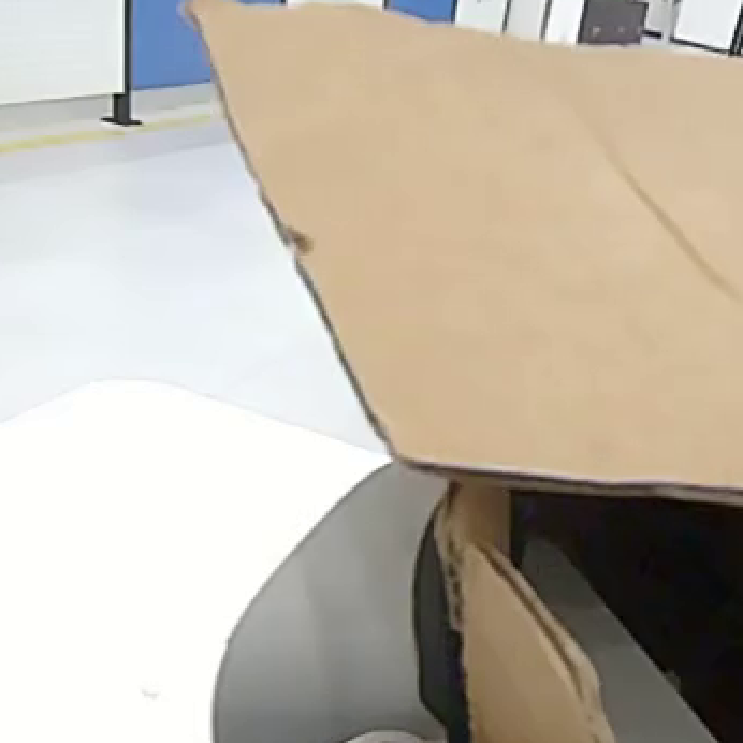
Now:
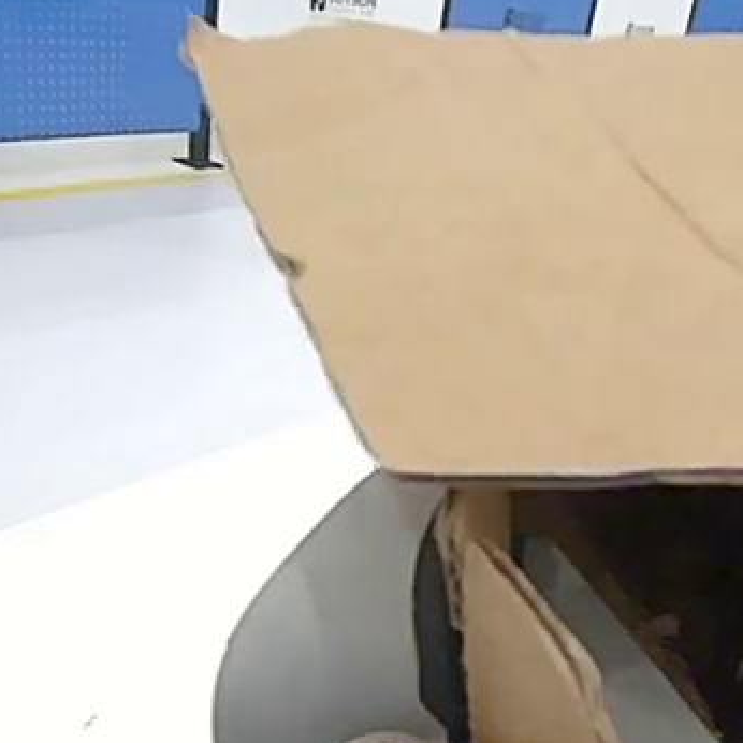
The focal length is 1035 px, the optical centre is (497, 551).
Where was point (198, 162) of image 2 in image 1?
out of view
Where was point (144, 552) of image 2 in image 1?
out of view
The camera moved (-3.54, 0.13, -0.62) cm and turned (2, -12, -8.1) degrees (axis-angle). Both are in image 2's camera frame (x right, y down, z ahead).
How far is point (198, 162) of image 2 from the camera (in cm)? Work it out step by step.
Match in image 1: out of view, so can't triangulate
Estimated depth ≈ 347.9 cm
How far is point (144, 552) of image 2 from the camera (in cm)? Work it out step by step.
Match in image 1: out of view, so can't triangulate
Estimated depth ≈ 55.3 cm
